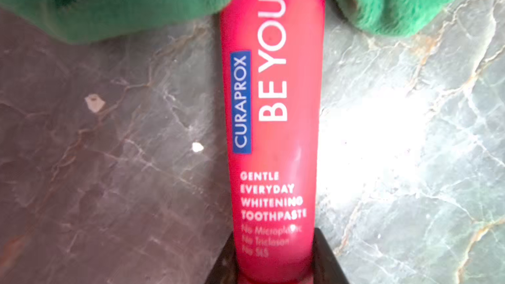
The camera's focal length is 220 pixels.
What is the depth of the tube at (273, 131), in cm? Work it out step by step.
Physical size ≈ 3.2 cm
Edges: (226, 130), (318, 133)
Apparent size = sqrt((318 - 226)^2 + (133 - 130)^2) = 92 px
Depth = focal length * physical size / apparent size = 220 * 3.2 / 92 = 7.7 cm
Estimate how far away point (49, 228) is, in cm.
9.4
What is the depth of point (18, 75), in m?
0.09
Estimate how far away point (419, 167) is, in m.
0.10
